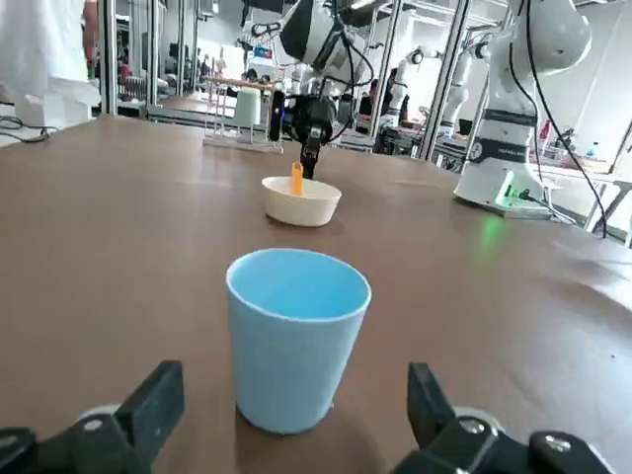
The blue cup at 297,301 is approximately 0.066 m in width.
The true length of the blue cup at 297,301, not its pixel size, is 0.103 m.
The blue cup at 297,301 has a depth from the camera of 0.242 m.
